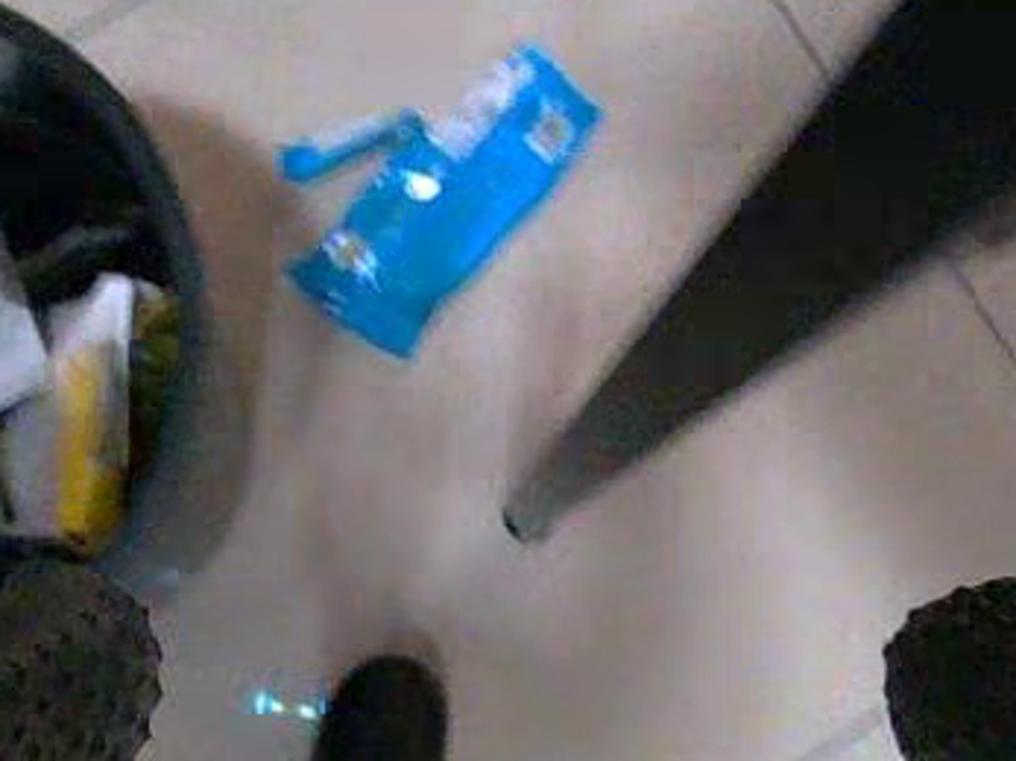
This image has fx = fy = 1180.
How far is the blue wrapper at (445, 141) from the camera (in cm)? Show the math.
Real span ≈ 18.1 cm
Edge pixels: (309, 297), (531, 44)
Span in pixels = √((531 − 309)² + (297 − 44)²) = 337 px
Distance = focal length × real span ÷ span in pixels = 1180 × 18.1 ÷ 337 = 63.4 cm
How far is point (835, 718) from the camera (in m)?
0.636
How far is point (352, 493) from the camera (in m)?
0.643
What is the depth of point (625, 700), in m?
0.639
